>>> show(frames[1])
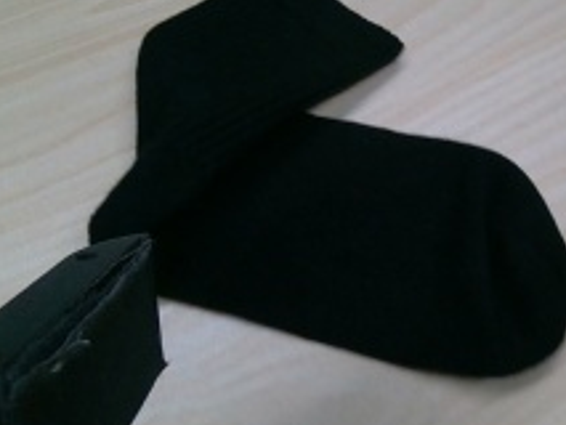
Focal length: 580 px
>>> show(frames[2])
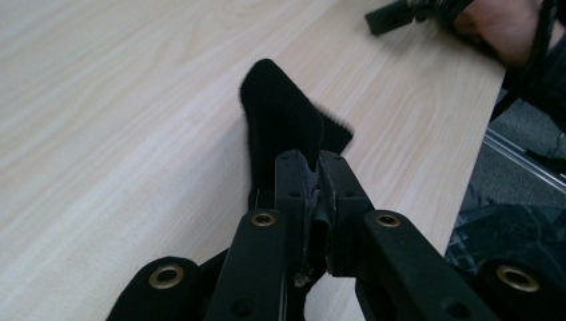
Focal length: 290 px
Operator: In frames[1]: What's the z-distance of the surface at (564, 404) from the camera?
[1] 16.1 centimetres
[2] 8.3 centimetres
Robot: [1] 16.1 centimetres
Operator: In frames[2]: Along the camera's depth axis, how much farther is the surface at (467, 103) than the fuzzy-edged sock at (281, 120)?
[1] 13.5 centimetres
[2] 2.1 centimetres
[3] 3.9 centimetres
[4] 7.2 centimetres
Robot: [1] 13.5 centimetres
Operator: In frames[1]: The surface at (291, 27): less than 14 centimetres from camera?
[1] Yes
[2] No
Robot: [2] No
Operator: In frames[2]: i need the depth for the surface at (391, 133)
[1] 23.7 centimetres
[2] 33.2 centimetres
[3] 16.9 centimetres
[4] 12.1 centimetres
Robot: [1] 23.7 centimetres
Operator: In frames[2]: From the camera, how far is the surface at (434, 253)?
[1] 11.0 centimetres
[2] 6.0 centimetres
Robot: [2] 6.0 centimetres
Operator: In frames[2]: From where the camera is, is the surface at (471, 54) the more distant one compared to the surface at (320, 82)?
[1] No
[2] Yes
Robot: [2] Yes
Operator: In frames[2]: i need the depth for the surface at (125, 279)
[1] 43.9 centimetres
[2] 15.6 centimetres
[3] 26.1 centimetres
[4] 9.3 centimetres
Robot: [2] 15.6 centimetres
